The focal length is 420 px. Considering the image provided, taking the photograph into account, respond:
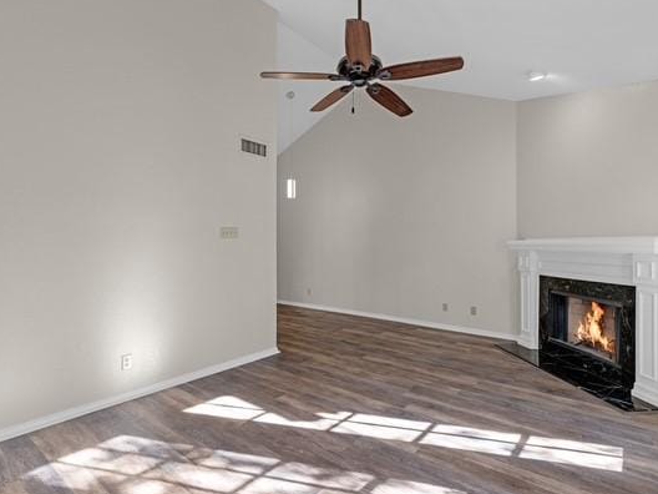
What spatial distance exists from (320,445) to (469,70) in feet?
12.5

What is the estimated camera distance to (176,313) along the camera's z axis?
386 cm

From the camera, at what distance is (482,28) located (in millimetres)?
3381

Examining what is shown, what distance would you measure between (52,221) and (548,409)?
3.90 meters

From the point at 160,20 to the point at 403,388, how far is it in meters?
3.82

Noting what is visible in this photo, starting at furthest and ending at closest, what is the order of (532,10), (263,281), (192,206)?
1. (263,281)
2. (192,206)
3. (532,10)

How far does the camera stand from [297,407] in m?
3.30

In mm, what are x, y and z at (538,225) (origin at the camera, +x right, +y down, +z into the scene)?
(2445, -256, 4892)

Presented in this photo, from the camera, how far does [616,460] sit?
2.48 m

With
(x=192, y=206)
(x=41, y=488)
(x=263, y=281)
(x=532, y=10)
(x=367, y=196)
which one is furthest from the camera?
(x=367, y=196)

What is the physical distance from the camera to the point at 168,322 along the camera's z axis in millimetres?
3805

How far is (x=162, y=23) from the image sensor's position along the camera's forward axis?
12.0 feet

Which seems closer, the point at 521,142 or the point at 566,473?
the point at 566,473

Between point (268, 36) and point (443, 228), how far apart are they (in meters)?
3.32

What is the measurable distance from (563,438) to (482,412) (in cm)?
57

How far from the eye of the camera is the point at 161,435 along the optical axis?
112 inches

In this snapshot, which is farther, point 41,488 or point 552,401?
point 552,401

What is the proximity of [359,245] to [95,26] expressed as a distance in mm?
4663

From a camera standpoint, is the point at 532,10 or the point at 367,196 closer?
the point at 532,10

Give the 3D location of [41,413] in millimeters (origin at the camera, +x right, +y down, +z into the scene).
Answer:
(-2007, 1161, 2993)

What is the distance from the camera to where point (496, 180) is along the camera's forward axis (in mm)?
5334

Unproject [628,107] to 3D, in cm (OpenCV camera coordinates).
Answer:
(271, -126, 378)

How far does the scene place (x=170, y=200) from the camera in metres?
3.76
